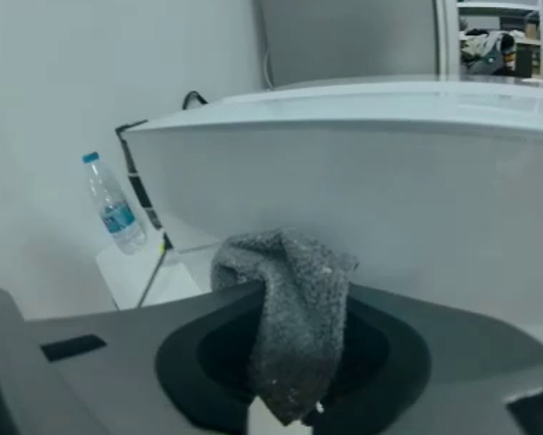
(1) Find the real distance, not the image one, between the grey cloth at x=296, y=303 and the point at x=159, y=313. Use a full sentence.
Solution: In the real scene, the grey cloth at x=296, y=303 and the point at x=159, y=313 are separated by 5.4 cm, point to point.
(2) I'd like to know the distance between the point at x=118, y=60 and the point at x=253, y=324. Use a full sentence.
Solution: Measured in 3D, the distance from the point at x=118, y=60 to the point at x=253, y=324 is 62.9 cm.
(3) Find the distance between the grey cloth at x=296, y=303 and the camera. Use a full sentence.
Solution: The camera sees the grey cloth at x=296, y=303 at a depth of 9.2 cm.
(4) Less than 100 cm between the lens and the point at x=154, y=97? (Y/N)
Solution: Y
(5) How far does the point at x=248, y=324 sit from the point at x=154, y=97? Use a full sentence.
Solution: The distance of the point at x=154, y=97 from the point at x=248, y=324 is about 61.1 cm.
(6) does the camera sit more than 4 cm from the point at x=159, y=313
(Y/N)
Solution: Y
